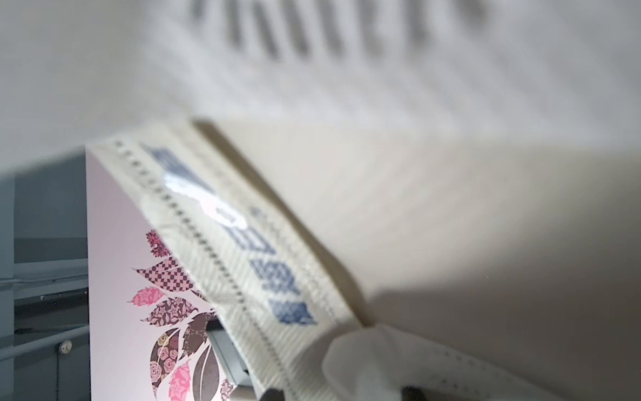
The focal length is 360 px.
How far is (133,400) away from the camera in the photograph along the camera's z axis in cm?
87.6

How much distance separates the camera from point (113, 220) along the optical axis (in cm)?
91.7

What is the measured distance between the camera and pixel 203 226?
0.297ft

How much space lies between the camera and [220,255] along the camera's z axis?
0.094m

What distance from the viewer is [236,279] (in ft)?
0.320

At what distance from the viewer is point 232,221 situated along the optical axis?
8.7cm
